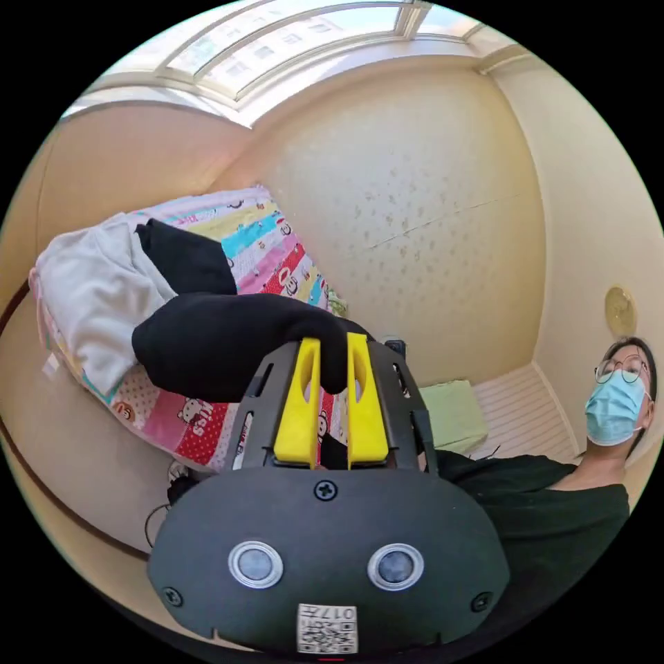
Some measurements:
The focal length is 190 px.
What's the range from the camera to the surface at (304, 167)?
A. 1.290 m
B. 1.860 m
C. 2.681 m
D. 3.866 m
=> A. 1.290 m
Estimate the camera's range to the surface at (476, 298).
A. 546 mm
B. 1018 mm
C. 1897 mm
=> C. 1897 mm
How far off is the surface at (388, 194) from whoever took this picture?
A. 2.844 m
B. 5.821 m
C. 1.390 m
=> C. 1.390 m
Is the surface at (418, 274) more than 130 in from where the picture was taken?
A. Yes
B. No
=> B. No
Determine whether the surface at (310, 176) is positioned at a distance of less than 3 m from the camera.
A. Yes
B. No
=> A. Yes
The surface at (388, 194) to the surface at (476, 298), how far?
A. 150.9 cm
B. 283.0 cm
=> A. 150.9 cm
